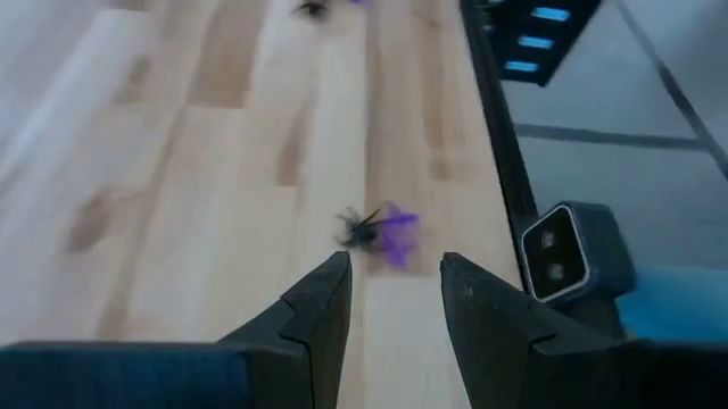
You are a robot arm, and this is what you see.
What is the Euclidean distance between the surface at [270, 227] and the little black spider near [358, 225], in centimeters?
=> 5.3cm
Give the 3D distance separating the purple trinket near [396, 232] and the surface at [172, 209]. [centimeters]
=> 13.4cm
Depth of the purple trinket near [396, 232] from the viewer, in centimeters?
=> 22.9cm
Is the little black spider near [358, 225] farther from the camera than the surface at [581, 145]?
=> no
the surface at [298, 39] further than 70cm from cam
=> no
